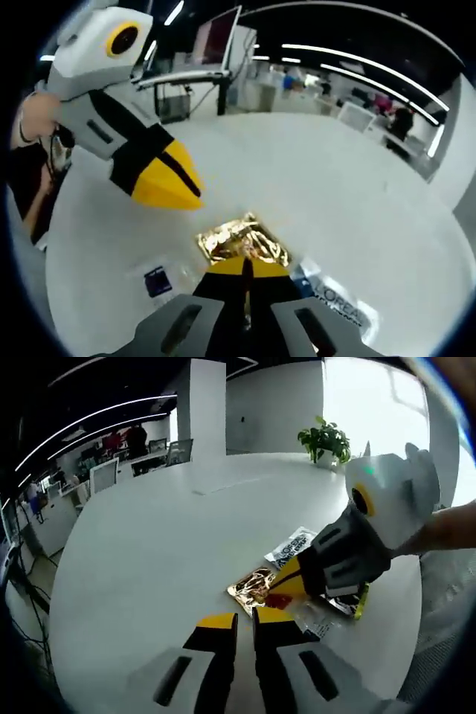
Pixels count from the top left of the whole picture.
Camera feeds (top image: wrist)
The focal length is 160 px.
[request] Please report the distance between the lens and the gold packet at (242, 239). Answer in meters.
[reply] around 0.137 meters
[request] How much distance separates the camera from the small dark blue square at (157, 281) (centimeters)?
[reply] around 9.2 centimeters
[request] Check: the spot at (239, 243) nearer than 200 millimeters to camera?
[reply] yes
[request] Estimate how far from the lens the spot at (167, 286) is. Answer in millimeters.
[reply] around 91 millimeters
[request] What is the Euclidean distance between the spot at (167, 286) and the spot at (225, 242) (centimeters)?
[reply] around 6.5 centimeters
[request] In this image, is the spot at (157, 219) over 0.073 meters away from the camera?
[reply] yes
